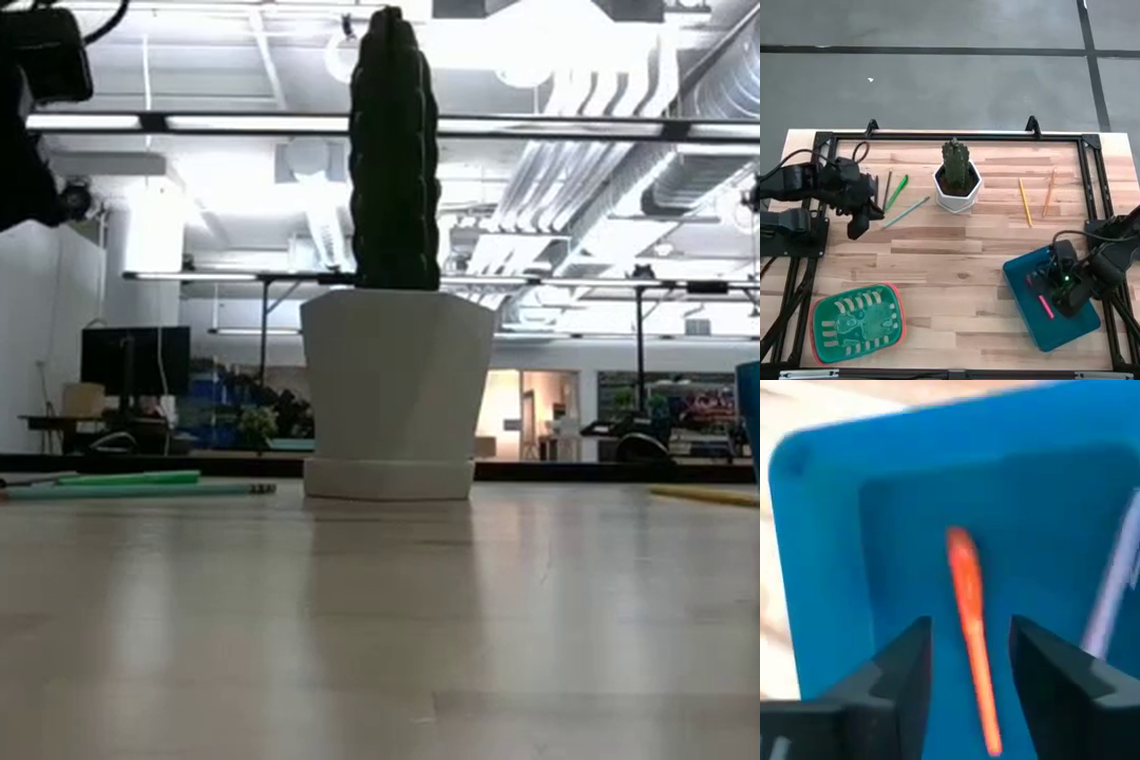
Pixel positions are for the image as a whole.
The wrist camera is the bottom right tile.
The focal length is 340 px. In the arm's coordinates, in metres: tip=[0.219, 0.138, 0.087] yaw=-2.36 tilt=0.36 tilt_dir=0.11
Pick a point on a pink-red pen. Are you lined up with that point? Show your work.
Pink-red pen: pixel (970, 633)
Where the gripper would land: (1007, 577)
Offset right in the picture ≈ -0.019 m
Offset up in the picture ≈ -0.030 m
Picture right, in the arm's axes = (cos(yaw), sin(yaw)) = (cos(-2.36), sin(-2.36)) = (-0.710, -0.704)
Picture up, in the arm's axes = (-sin(yaw), cos(yaw)) = (0.704, -0.710)
Move = offset right * picture right + offset up * picture up = -0.019 * (-0.710, -0.704) + (-0.030) * (0.704, -0.710) = (-0.008, 0.035) m
Goal = tip + move = (0.219, 0.138) + (-0.008, 0.035) = (0.211, 0.173) m
Distance to move = sqrt((-0.008)^2 + 0.035^2) = 0.036 m
Lined up (within 0.02 m)? 0.036 >= 0.02, so no
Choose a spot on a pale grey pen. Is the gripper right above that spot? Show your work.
Pale grey pen: pixel (1117, 575)
Where the gripper would land: (1007, 577)
Offset right in the picture ≈ 0.061 m
Offset up in the picture ≈ 0.004 m
Picture right, in the arm's axes = (cos(yaw), sin(yaw)) = (cos(-2.36), sin(-2.36)) = (-0.710, -0.704)
Picture up, in the arm's axes = (-sin(yaw), cos(yaw)) = (0.704, -0.710)
Move = offset right * picture right + offset up * picture up = 0.061 * (-0.710, -0.704) + 0.004 * (0.704, -0.710) = (-0.040, -0.046) m
Goal = tip + move = (0.219, 0.138) + (-0.040, -0.046) = (0.179, 0.092) m
Distance to move = sqrt((-0.040)^2 + (-0.046)^2) = 0.061 m
Lined up (within 0.02 m)? 0.061 >= 0.02, so no
